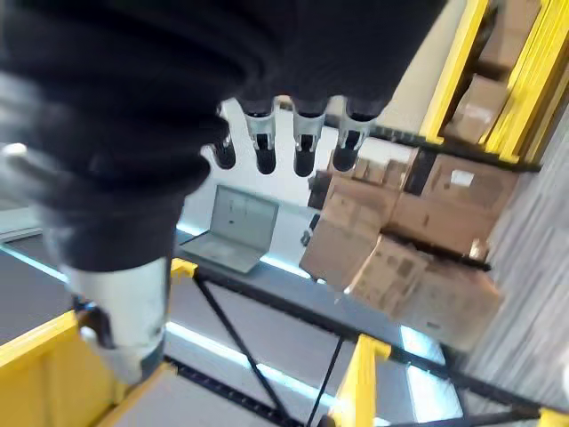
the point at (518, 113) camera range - 116 cm.
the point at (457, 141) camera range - 131 cm.
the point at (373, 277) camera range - 130 cm.
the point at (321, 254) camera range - 143 cm.
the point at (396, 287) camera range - 128 cm.
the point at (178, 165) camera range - 8 cm.
